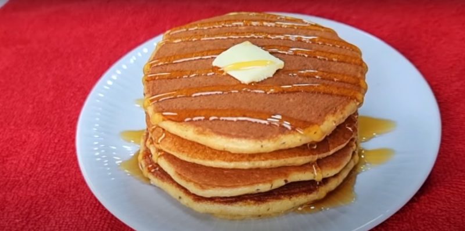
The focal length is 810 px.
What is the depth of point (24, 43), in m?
0.610
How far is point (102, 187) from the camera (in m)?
0.453
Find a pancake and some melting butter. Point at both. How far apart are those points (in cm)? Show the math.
Pancake: pixel (254, 103), depth ≈ 43.7 cm
Melting butter: pixel (248, 62), depth ≈ 45.6 cm
Gap in the image plane ≈ 2.3 cm
Depth gap = 45.6 - 43.7 = 1.9 cm
Straight-line distance = √(gap in the image plane² + depth gap²) = √(2.3² + 1.9²) = 3.0 cm
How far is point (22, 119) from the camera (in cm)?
53.0
